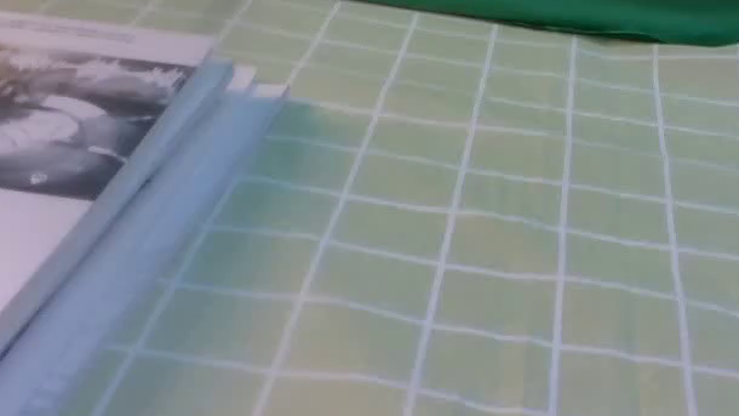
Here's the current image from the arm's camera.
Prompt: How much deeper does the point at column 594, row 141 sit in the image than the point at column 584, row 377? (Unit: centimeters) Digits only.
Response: 13.8

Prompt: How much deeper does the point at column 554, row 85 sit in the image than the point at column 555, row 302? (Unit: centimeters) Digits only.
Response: 15.2

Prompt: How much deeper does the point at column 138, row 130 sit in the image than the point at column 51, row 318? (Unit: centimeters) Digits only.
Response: 5.8

